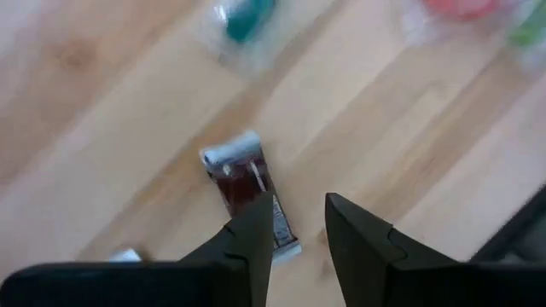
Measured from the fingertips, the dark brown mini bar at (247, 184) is 4.3 centimeters away.
